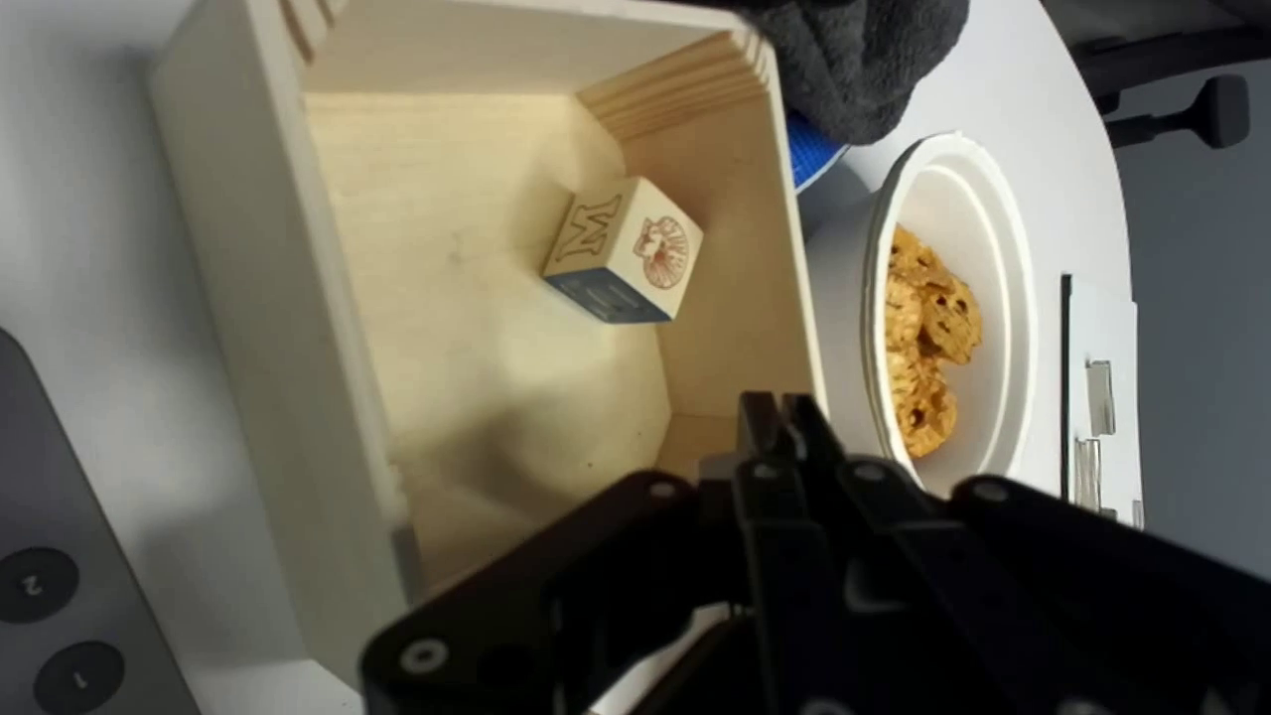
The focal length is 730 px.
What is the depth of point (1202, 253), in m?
1.335
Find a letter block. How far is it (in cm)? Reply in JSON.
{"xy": [620, 252], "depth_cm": 19.3}
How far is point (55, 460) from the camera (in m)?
0.132
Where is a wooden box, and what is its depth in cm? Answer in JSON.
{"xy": [338, 328], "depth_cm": 11.3}
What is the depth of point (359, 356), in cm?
11.6
